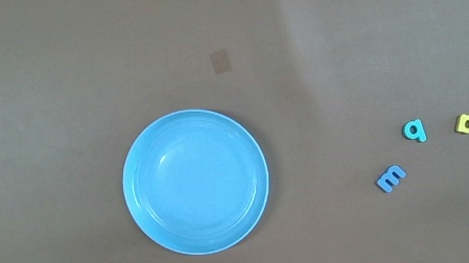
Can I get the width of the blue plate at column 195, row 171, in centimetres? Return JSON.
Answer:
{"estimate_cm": 19.7}
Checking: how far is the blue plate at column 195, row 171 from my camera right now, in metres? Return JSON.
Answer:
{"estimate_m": 0.564}
